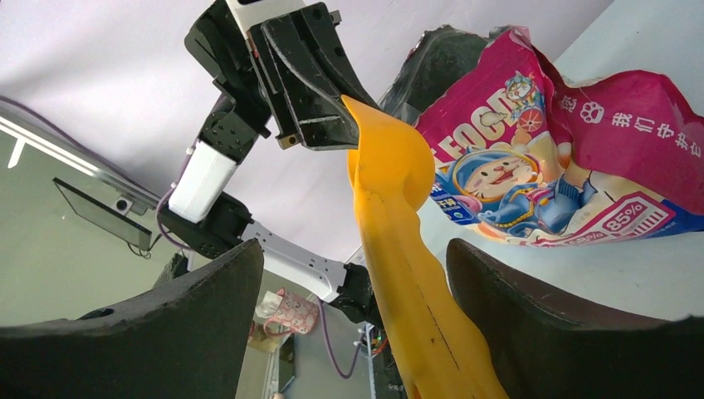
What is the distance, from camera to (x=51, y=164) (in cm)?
87.9

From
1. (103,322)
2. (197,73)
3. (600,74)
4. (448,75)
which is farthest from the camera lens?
(197,73)

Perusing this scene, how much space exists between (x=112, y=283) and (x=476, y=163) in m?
1.170

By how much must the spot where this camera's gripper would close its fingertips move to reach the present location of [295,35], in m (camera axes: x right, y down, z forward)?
(-0.042, -0.137, 0.108)

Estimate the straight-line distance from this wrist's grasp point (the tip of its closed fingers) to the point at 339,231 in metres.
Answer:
0.850

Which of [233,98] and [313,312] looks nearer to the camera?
[233,98]

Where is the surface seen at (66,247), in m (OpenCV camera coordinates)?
(-0.841, 0.138, 1.030)

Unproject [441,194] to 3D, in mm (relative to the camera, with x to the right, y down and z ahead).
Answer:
(103, -7, 426)

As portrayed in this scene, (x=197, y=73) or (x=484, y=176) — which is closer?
(x=484, y=176)

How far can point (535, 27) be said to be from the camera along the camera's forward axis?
0.745 m

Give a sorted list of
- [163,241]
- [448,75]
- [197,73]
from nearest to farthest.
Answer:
1. [448,75]
2. [197,73]
3. [163,241]

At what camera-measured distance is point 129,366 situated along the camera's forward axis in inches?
2.44

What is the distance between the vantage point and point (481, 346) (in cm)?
10.1

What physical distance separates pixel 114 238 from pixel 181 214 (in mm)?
662

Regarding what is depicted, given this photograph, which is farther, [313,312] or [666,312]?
[313,312]

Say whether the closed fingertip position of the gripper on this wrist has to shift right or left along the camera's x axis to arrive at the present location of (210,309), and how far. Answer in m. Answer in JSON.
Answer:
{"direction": "left", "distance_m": 0.038}

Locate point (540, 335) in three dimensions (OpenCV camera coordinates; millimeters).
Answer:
(38, 28, 72)

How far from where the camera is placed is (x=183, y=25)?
0.716 meters

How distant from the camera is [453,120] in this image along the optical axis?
1.086ft

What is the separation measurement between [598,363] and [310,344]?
0.968 metres

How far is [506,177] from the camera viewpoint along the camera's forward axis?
36.7 centimetres

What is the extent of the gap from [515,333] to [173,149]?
92.0cm

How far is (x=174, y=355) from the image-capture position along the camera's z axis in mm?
77

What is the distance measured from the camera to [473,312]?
4.45 inches

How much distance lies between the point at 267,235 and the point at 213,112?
27.7 cm

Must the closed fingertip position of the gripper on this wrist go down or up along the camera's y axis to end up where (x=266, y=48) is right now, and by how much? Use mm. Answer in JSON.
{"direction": "up", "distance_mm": 130}

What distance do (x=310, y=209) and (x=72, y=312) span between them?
2.764ft
